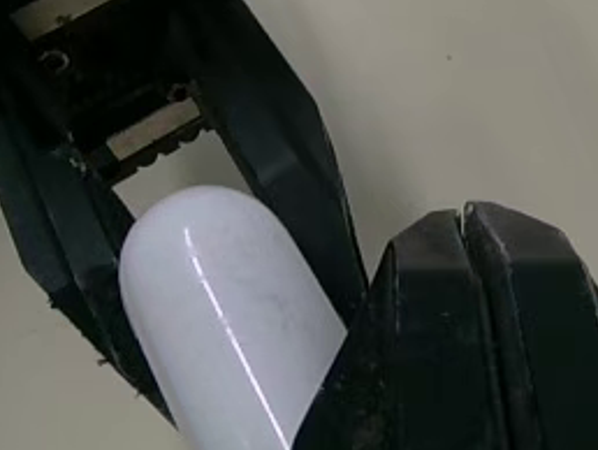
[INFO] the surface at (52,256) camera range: 139 mm
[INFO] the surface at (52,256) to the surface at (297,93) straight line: 45 mm
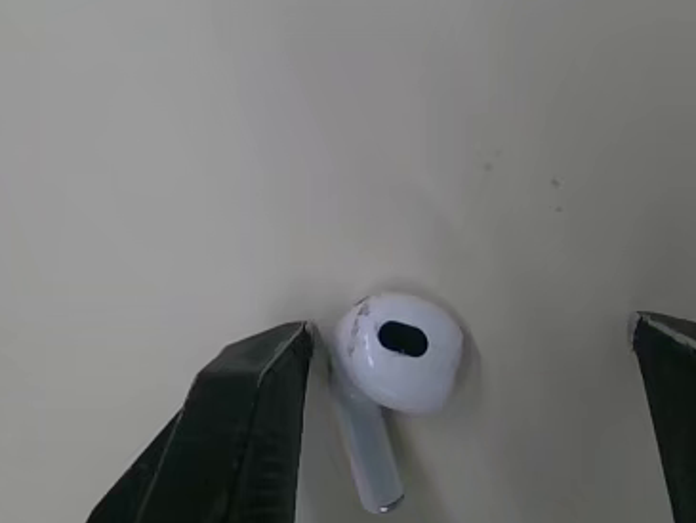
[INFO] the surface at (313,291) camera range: 100 mm
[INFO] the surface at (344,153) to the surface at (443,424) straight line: 39 mm
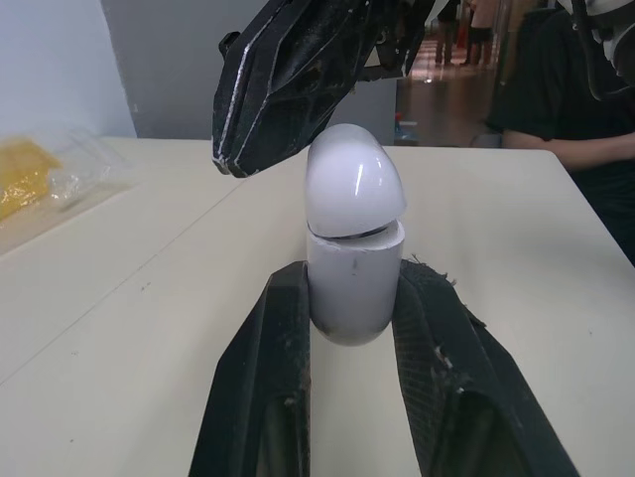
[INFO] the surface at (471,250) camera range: 319 mm
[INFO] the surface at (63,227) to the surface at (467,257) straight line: 411 mm
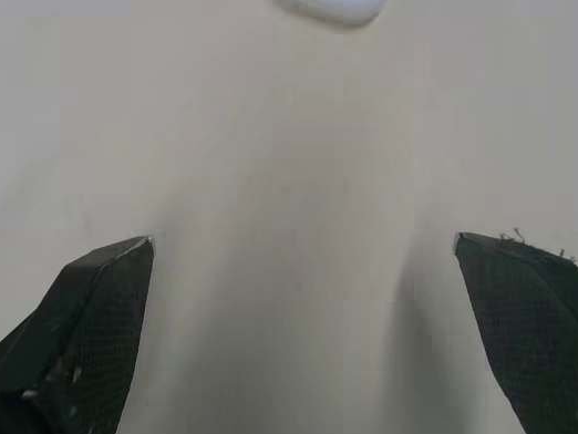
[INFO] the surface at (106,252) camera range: 82 mm
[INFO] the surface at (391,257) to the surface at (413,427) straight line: 43 mm
